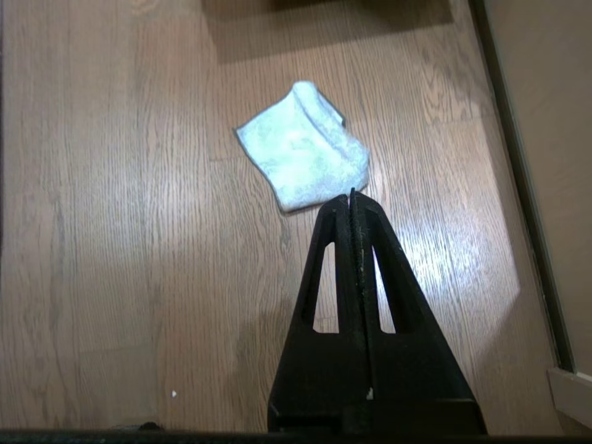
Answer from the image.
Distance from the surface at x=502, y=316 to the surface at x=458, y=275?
As the crow flies, the surface at x=458, y=275 to the surface at x=502, y=316 is 9.0 cm.
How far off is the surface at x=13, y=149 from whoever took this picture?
The surface at x=13, y=149 appears at a camera distance of 75.3 cm.
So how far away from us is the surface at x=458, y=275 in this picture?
The surface at x=458, y=275 is at a depth of 61.6 cm.
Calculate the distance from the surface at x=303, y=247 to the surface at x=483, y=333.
The straight-line distance between the surface at x=303, y=247 and the surface at x=483, y=333 is 31.1 cm.
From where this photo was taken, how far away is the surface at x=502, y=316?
From where the picture was taken, the surface at x=502, y=316 is about 59.4 cm away.
